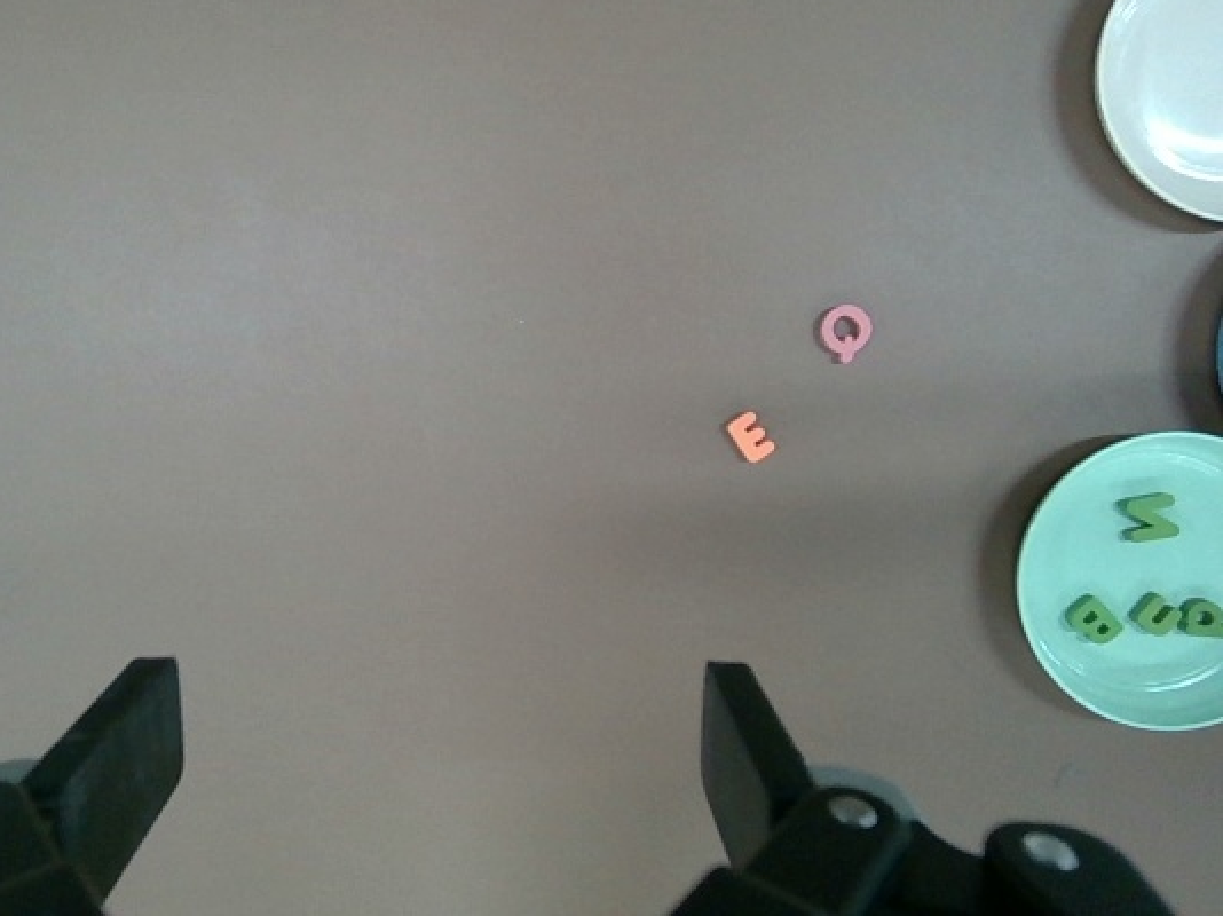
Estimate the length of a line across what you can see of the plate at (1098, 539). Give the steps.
True span ≈ 18.8 cm
Edge pixels: (1119, 443), (1119, 720)
Span in pixels = 720 − 443 = 277 px
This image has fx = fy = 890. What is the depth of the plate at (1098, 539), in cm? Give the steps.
Distance = focal length × true span ÷ span in pixels = 890 × 18.8 ÷ 277 = 60.4 cm
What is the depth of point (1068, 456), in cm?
60.3
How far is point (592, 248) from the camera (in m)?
0.608
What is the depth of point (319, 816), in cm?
63.5
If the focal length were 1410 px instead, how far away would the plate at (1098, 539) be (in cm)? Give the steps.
Distance = focal length × true span ÷ span in pixels = 1410 × 18.8 ÷ 277 = 95.7 cm
